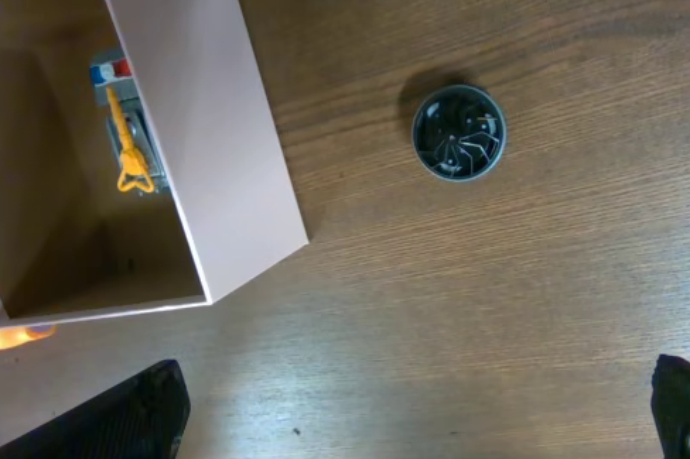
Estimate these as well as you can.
Prompt: Figure out whether the white-walled square cardboard box at pixel (79, 252) lies left or right of the hand. Answer in a sentence.
Response: From the hand's current position, the white-walled square cardboard box at pixel (79, 252) is to the left.

Prompt: Robot self-check: advance 5.7 inches in gripper direction; still short of the white-walled square cardboard box at pixel (79, 252)?
Response: Yes

